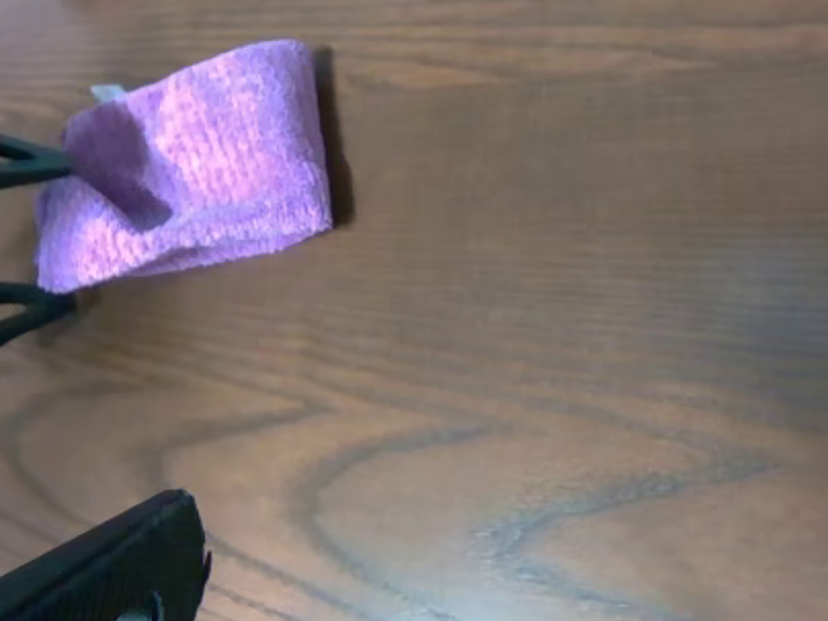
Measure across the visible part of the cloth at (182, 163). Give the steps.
Physical span ~ 14.4 cm
Opposite edges: (45, 190), (320, 137)
Span in pixels = sqrt((320 - 45)**2 + (190 - 137)**2) = 280 px
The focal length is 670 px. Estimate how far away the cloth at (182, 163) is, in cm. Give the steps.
Depth = focal length * physical span / span in pixels = 670 * 14.4 / 280 = 34.5 cm
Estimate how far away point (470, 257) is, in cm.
31.6
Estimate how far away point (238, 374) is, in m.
0.34
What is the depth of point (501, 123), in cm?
33.8
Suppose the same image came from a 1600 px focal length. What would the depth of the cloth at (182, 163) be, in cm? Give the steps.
Depth = focal length * physical span / span in pixels = 1600 * 14.4 / 280 = 82.3 cm
